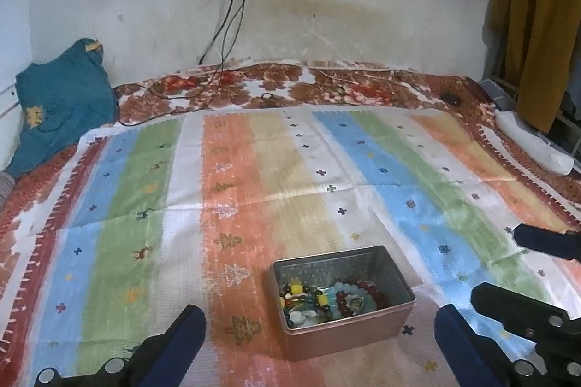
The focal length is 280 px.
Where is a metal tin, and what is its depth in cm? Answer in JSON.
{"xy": [372, 263], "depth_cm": 35.5}
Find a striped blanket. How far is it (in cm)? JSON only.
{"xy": [164, 215], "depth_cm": 41.8}
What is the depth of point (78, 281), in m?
0.30
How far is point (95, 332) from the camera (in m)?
0.26
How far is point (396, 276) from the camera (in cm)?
31.6
